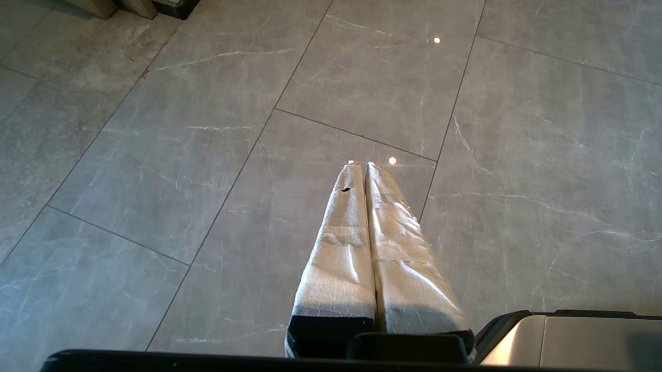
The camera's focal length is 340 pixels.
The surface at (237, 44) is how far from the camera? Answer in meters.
Close to 0.901 m.
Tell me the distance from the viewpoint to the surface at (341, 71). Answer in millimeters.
About 861 mm.
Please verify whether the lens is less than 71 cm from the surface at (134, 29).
no
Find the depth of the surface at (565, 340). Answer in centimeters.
The depth is 39.3 cm.
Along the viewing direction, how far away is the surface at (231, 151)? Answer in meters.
The camera is 0.779 m from the surface at (231, 151).
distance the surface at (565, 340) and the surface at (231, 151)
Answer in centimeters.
Close to 69.0 cm.
